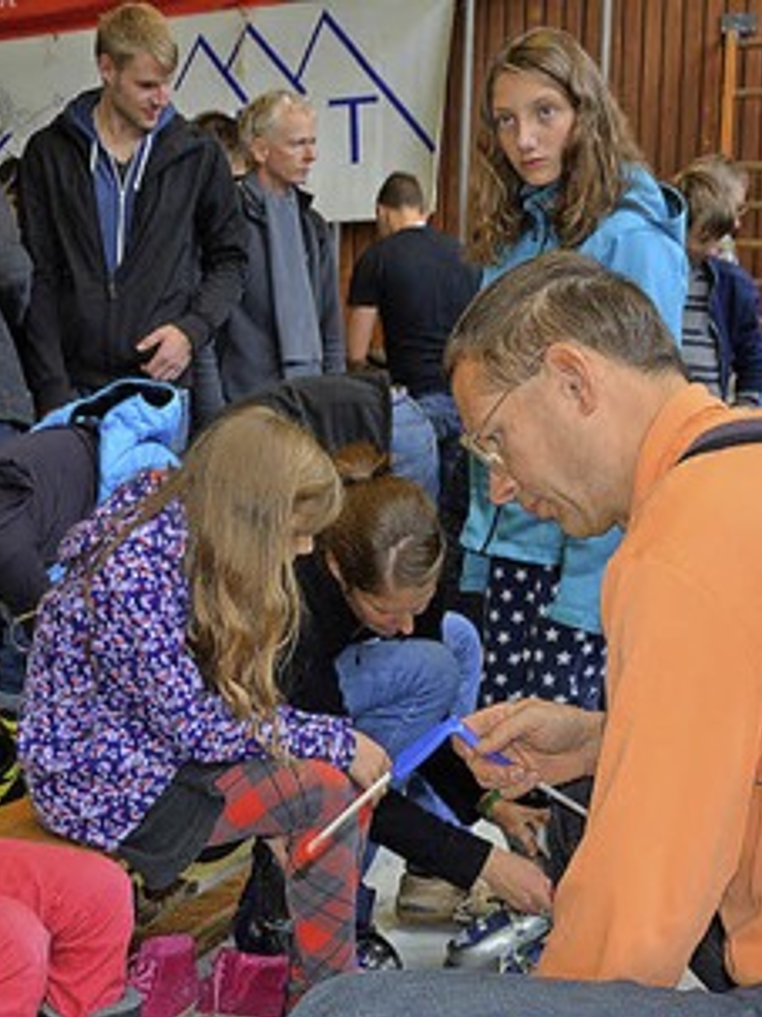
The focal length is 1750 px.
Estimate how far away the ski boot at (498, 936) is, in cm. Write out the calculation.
Endpoints: (449, 941), (543, 947)
Real size ≈ 16.0 cm
Size in the image = √((543 − 449)² + (947 − 941)²) = 94 px
Distance = focal length × real size / size in the image = 1750 × 16.0 / 94 = 297.9 cm
